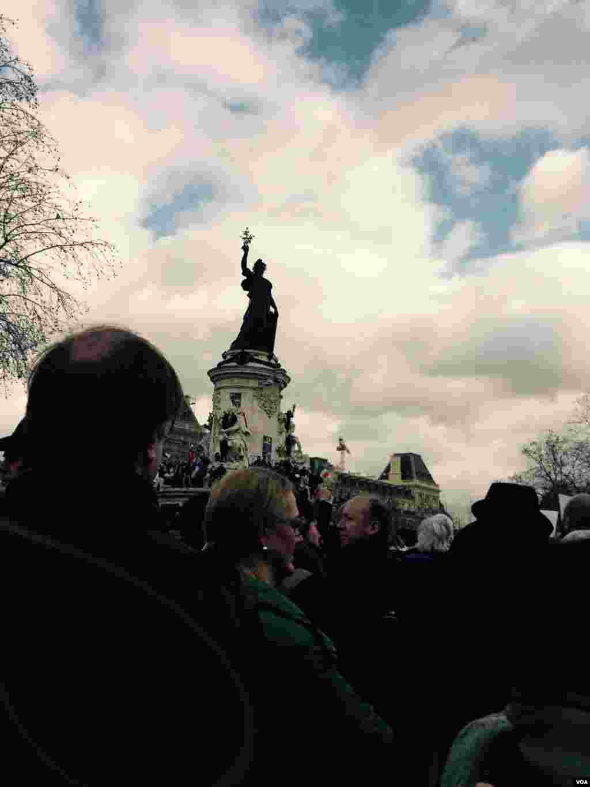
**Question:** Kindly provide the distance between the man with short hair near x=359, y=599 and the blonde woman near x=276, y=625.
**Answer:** 0.63 m.

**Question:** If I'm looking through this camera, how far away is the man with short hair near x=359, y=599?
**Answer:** 3.08 m.

